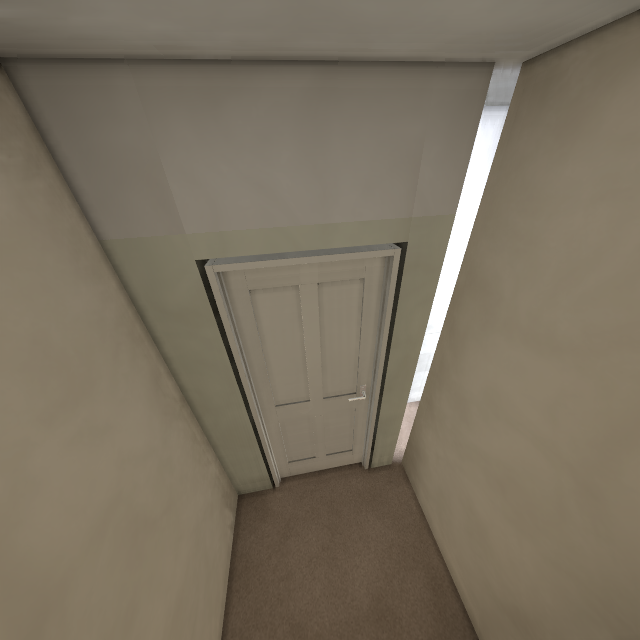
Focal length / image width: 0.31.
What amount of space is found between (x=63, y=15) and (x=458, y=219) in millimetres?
1889

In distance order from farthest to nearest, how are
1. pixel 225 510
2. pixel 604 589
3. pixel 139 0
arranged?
1. pixel 225 510
2. pixel 604 589
3. pixel 139 0

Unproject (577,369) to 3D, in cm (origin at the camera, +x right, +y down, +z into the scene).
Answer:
(79.2, 15.2, 70.4)

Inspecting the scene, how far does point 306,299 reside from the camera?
3.797 feet

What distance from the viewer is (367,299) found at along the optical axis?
1.216 meters

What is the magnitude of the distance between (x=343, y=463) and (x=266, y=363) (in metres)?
1.426

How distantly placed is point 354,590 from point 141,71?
271.5cm

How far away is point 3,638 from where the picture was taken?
0.464 meters

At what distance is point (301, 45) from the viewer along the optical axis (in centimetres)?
59.1

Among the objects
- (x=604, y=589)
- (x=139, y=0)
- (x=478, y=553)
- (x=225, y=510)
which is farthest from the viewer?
(x=225, y=510)

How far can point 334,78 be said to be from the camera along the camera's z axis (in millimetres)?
699

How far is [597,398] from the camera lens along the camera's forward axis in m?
0.665

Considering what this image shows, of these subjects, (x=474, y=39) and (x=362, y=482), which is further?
(x=362, y=482)

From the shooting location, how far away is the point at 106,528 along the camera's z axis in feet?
2.359

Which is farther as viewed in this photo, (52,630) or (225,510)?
(225,510)

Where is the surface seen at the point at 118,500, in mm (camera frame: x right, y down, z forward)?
(-682, 611, 775)

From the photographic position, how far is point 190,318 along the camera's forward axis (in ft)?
3.414

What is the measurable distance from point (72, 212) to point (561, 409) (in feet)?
5.647

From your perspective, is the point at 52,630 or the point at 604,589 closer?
the point at 52,630

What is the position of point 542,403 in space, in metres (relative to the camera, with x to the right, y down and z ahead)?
(0.796, 0.299, 0.820)

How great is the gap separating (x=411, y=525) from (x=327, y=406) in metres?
1.178

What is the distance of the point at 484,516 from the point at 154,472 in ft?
5.237

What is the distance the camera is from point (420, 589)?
4.929 ft
